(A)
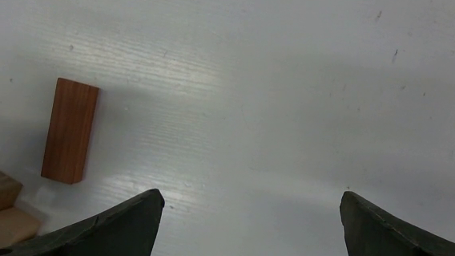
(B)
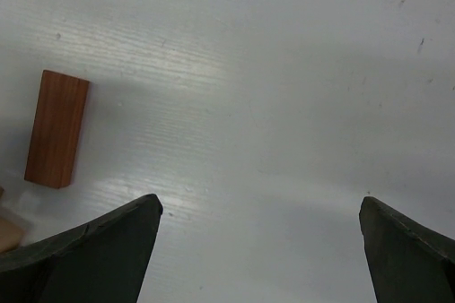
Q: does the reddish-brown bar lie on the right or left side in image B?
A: Left.
